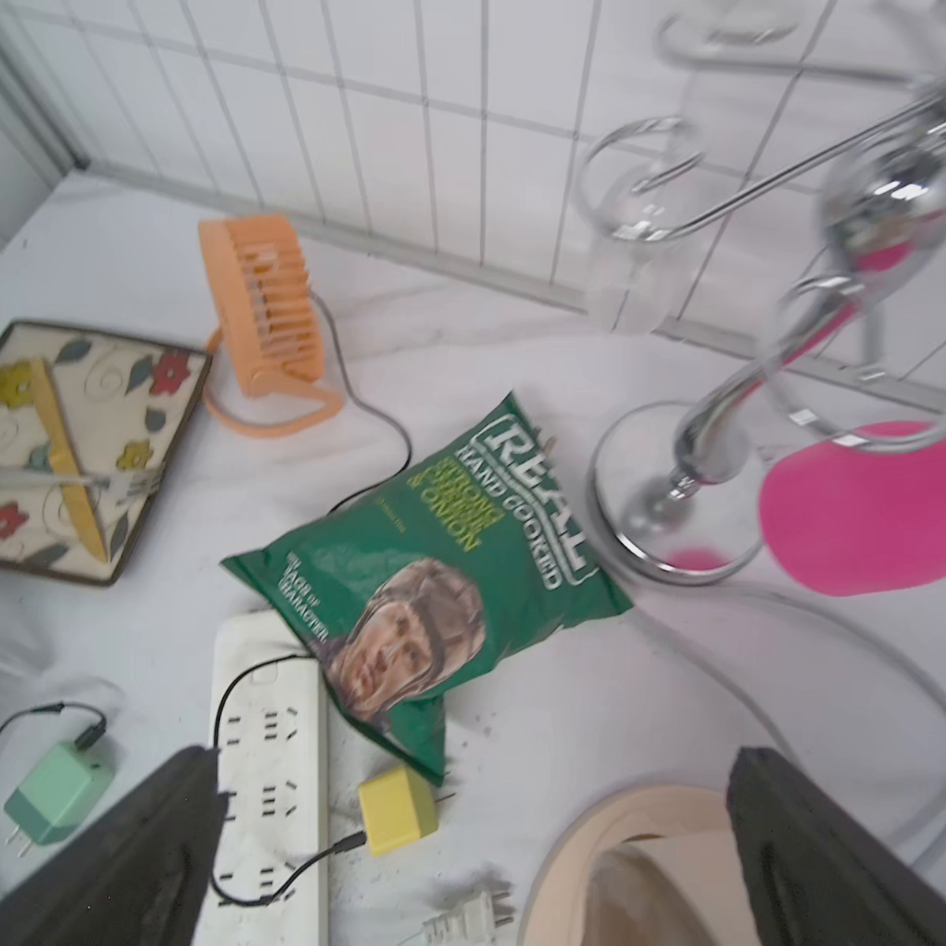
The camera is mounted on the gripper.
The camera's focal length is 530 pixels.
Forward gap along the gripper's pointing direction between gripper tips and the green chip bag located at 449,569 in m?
0.212 metres
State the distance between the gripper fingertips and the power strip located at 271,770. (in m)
0.322 metres
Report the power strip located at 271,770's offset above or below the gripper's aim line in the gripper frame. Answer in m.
0.234 metres down
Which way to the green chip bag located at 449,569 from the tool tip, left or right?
Left
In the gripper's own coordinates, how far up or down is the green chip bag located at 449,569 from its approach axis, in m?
0.112 metres down
